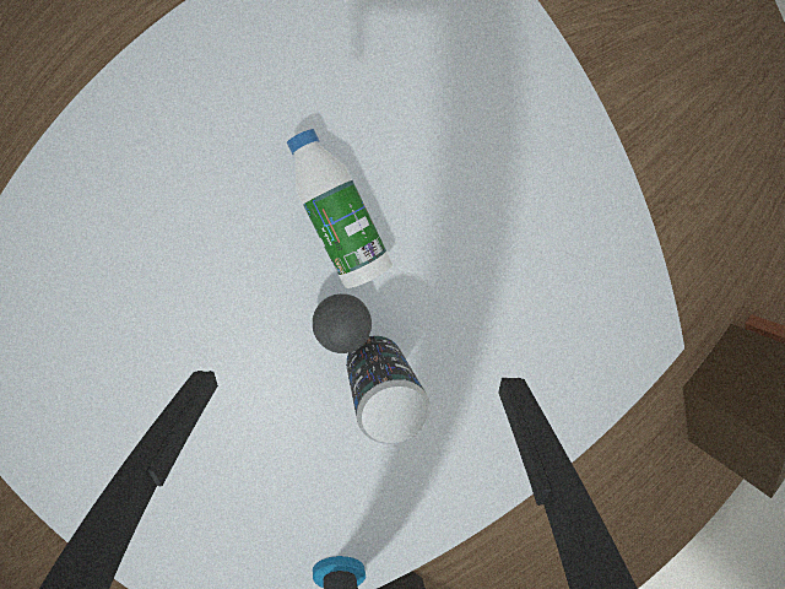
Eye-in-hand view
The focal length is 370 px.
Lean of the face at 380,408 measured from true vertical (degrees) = 90
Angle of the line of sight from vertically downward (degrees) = 17
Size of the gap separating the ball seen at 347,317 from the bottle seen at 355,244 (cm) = 0.7
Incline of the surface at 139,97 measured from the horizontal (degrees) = 0
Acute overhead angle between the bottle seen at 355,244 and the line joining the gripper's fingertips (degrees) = 64
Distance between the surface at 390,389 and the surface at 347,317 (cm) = 8.4
